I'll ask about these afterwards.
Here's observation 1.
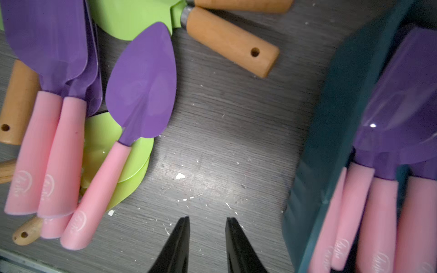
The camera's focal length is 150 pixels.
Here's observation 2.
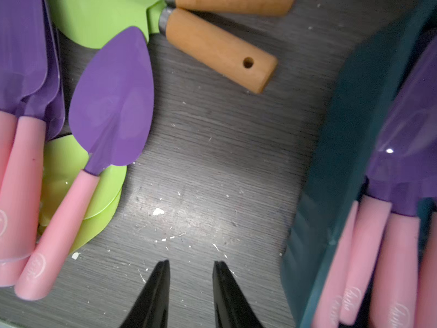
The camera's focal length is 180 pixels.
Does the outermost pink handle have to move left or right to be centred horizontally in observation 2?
right
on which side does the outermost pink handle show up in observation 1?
left
